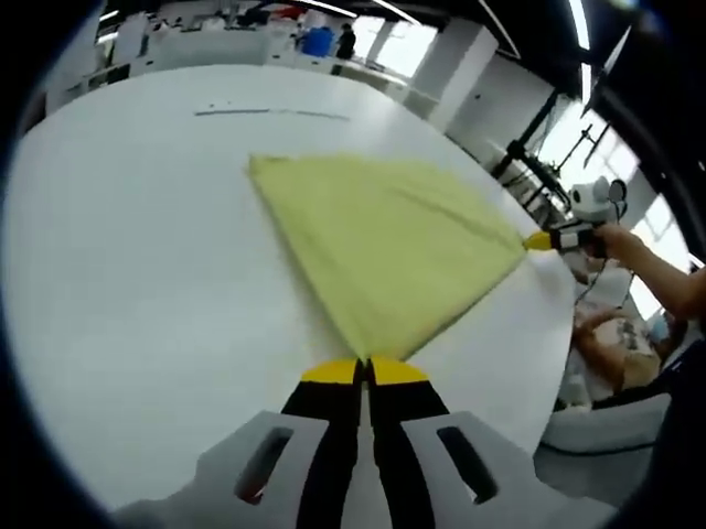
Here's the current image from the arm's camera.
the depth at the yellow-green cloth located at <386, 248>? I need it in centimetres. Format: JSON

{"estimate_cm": 19.2}

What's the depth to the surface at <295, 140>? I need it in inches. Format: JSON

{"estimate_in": 10.5}

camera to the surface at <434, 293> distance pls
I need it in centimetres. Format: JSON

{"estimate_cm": 18.1}

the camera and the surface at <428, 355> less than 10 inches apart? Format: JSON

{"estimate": true}

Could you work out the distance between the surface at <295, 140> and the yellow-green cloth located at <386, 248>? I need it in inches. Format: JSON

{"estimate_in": 7.7}

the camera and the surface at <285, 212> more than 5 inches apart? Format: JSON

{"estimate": true}

